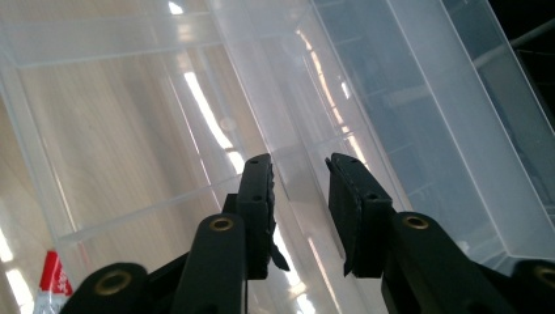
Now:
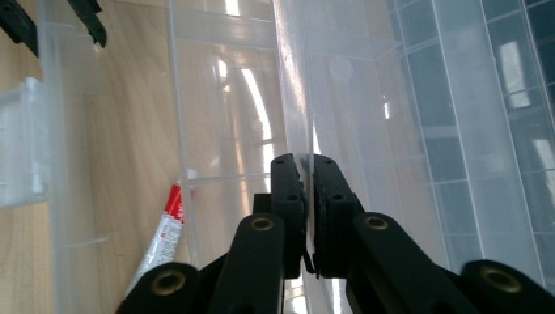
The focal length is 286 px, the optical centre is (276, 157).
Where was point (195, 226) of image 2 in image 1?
hidden
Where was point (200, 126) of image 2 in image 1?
[76, 167]
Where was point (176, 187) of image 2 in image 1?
[51, 254]
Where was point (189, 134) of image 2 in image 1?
[61, 180]
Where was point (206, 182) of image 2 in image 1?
[96, 234]
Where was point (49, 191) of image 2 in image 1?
out of view
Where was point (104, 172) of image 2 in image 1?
out of view
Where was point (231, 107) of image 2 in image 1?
[114, 135]
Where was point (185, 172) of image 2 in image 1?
[60, 230]
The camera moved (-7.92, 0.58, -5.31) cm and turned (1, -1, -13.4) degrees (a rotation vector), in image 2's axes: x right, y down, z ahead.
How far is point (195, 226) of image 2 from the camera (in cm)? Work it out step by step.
Match in image 1: hidden, so can't triangulate
Estimated depth ~ 26.4 cm
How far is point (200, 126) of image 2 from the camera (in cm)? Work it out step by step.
Match in image 1: (76, 167)
Lens distortion: small
Corrected for the turn = (76, 167) rotated by (-1, 1, 13.4) degrees = (86, 126)
Parallax in x = 86 - 200 = -114 px
Pixels from centre = 86 - 276 = -190 px
Depth = (focal length * move right - pixels from centre * move ahead) / parallax = (286 * (-7.92) - (-190) * (-5.31)) / (-114) = (-2265.12 - 1008.9) / (-114) = -3274.02 / (-114) = 28.7 cm
